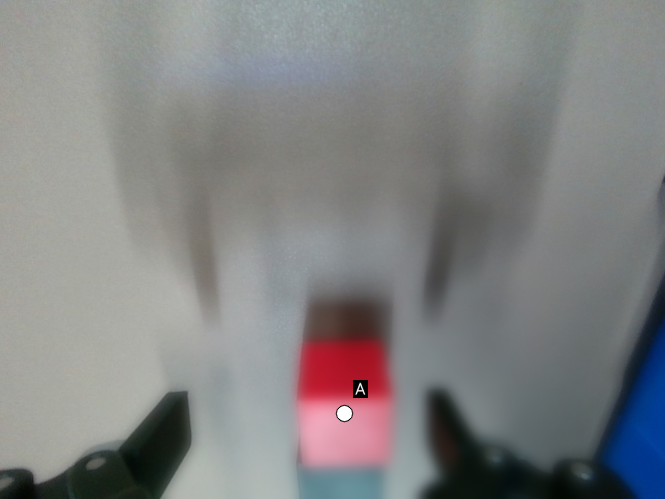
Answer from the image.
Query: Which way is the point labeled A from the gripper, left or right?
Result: right
